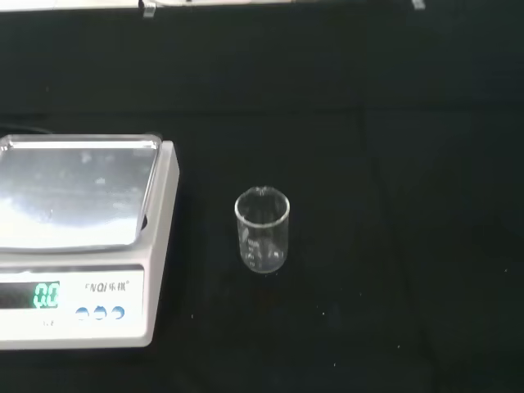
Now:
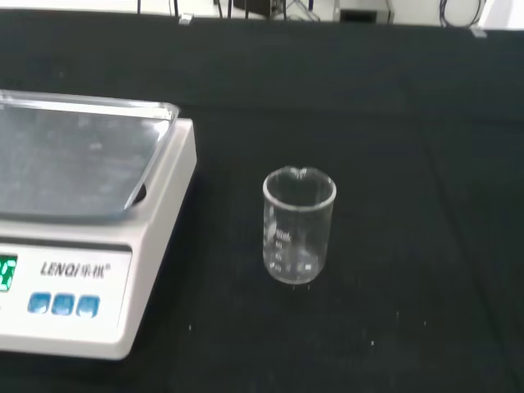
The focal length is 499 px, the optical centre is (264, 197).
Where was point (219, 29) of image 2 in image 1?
[181, 22]
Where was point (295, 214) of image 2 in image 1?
[260, 230]
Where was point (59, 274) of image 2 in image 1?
[93, 291]
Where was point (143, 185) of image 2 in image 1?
[144, 216]
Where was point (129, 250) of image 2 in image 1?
[141, 268]
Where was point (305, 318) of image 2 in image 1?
[275, 300]
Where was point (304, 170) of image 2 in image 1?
[265, 188]
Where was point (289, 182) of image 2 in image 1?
[254, 197]
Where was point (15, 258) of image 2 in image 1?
[57, 282]
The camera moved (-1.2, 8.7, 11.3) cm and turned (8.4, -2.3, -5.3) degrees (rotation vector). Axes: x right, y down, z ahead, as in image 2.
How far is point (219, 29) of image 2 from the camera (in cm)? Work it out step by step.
In image 1: (181, 22)
Lens distortion: small
Corrected for the turn = (181, 22) rotated by (-8.4, 2.3, 5.3) degrees = (217, 96)
Parallax in y = 96 − 29 = 67 px
Pixels from centre = 96 − 197 = -101 px
Depth = (focal length × move down − pixels from centre × move ahead) ÷ parallax = (499 × 8.7 − (-101) × 11.3) ÷ 67 = (4341.3 − (-1141.3)) ÷ 67 = 5482.6 ÷ 67 = 81.8 cm
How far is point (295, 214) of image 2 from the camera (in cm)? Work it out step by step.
In image 1: (260, 230)
Lens distortion: small
Corrected for the turn = (260, 230) rotated by (-8.4, 2.3, 5.3) degrees = (274, 305)
Parallax in y = 305 − 214 = 91 px
Pixels from centre = 305 − 197 = 108 px
Depth = (focal length × move down − pixels from centre × move ahead) ÷ parallax = (499 × 8.7 − 108 × 11.3) ÷ 91 = (4341.3 − 1220.4) ÷ 91 = 3120.9 ÷ 91 = 34.3 cm
